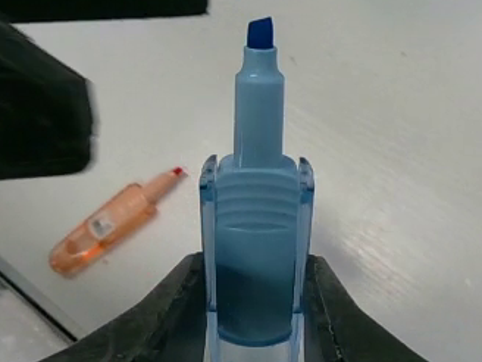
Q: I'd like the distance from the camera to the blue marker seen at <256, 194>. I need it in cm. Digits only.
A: 13.0
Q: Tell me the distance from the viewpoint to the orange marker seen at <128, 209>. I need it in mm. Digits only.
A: 397
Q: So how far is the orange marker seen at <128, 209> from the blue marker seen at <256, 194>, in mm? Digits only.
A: 285
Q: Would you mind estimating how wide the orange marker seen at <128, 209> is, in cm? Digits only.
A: 2.7
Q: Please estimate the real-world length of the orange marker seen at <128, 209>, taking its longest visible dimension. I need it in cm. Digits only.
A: 11.2
